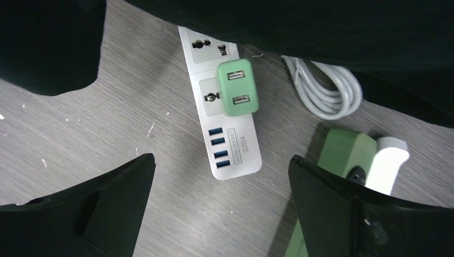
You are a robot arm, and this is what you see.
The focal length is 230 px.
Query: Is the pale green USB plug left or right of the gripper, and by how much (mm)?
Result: right by 14
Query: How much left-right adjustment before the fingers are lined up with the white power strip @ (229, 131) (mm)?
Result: right by 8
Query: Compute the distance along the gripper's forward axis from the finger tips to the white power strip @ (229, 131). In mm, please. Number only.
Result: 56
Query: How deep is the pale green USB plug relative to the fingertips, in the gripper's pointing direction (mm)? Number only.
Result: 48
